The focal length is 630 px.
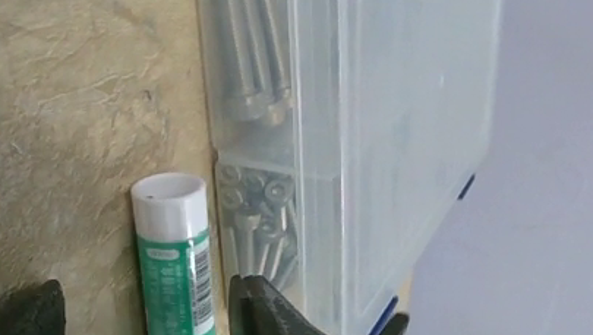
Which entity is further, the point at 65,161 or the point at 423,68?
the point at 423,68

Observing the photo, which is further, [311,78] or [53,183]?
[311,78]

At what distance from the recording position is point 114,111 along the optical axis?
0.503ft

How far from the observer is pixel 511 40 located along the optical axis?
463mm

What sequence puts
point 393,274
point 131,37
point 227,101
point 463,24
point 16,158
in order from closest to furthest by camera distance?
point 16,158, point 131,37, point 227,101, point 393,274, point 463,24

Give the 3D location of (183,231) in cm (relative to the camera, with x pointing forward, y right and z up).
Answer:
(15.8, -2.9, -1.6)

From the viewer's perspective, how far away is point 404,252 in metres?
0.251

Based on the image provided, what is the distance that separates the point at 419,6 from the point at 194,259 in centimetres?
12.3

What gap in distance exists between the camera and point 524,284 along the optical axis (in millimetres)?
453

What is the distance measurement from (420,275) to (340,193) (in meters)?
0.311

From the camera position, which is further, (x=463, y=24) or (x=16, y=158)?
(x=463, y=24)

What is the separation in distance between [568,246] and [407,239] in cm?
23.4

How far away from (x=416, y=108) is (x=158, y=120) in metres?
0.109

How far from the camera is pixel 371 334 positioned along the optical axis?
0.225 metres

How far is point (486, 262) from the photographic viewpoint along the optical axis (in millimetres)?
463

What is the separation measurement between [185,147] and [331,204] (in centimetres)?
4.5

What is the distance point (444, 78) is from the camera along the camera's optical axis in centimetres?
27.2

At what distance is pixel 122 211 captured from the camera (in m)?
0.161

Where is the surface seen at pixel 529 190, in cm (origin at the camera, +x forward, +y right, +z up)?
(45.5, 15.4, -1.6)

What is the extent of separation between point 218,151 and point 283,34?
4.8 centimetres

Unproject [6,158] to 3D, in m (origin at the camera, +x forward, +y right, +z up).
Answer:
(0.124, -0.061, 0.002)

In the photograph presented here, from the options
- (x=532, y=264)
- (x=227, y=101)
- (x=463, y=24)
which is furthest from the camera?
(x=532, y=264)

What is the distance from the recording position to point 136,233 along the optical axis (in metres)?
0.163
